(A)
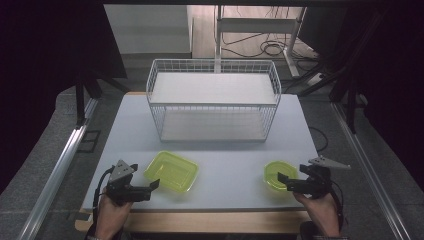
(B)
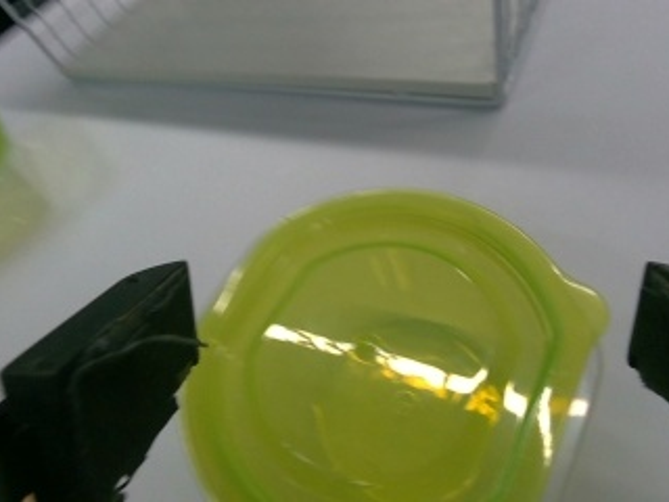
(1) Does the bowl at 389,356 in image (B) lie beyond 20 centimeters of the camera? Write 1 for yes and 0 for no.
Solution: 0
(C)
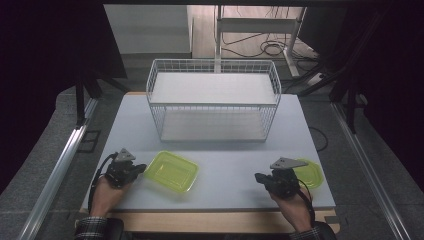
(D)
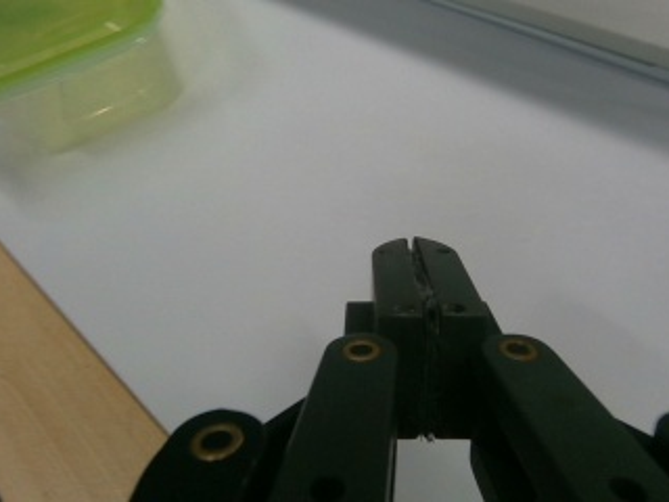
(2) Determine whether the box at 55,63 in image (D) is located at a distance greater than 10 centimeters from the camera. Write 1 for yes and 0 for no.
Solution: 1
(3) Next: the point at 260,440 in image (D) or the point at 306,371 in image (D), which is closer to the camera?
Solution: The point at 260,440 in image (D)
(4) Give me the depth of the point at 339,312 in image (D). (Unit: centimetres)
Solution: 17.5 centimeters
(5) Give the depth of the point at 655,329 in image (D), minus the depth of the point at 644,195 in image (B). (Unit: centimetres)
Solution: -3.9 centimeters
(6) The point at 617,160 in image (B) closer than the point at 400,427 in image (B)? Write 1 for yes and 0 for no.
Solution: 0
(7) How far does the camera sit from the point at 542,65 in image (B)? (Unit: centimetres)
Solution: 25.0 centimeters
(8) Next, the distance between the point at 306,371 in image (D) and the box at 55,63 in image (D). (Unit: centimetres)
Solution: 17.5 centimeters
